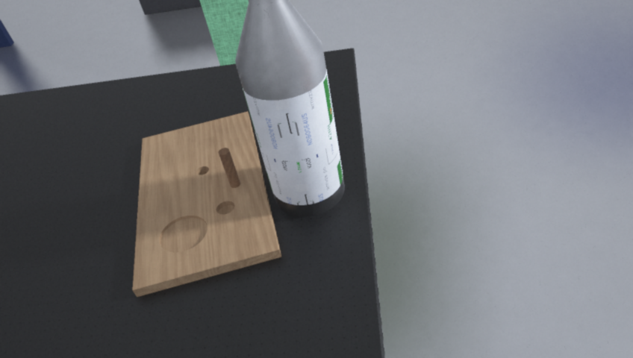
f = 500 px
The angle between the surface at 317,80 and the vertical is 0°.
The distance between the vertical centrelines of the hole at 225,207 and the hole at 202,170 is 7 centimetres.
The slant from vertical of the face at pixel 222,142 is 90°.
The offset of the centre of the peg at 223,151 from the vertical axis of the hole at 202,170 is 5 centimetres.
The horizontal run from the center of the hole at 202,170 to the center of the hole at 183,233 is 8 centimetres.
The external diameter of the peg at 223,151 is 1 centimetre.
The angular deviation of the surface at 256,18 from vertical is 26°.
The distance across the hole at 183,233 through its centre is 4 centimetres.
